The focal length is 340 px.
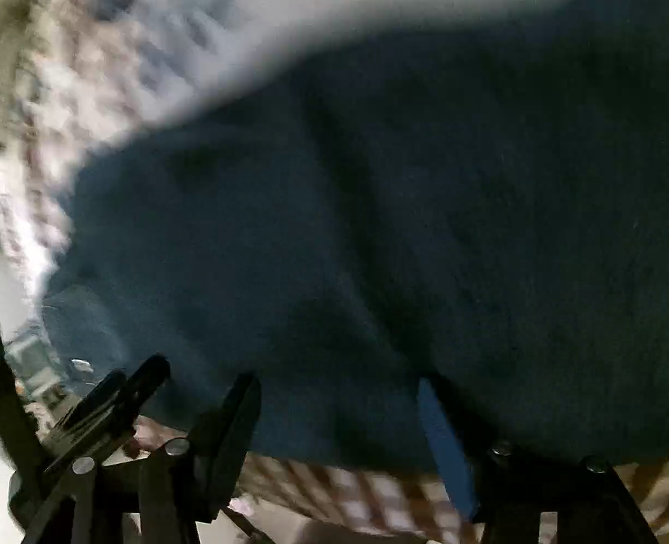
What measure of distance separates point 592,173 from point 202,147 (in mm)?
159

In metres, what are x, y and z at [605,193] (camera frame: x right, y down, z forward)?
(0.080, -0.025, 0.074)

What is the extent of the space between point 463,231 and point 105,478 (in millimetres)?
131

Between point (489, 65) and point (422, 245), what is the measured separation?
6.5 cm

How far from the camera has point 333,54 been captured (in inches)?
4.04

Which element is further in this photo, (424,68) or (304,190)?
(304,190)

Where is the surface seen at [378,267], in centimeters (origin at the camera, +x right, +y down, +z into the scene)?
(1.6, -0.2, 12.4)

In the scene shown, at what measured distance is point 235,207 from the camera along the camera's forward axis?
0.15 meters

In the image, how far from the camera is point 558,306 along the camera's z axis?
0.09m

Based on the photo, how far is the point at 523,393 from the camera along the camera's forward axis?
0.351 feet

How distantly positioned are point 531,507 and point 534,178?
0.09 metres

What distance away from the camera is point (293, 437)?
0.18m

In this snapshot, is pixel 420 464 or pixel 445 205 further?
pixel 420 464

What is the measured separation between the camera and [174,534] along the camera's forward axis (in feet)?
0.15

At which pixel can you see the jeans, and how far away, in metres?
(451, 223), 0.106 metres

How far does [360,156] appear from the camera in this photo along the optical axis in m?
0.11

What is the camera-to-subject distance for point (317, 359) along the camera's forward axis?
154 millimetres

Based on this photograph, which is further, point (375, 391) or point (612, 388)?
point (375, 391)
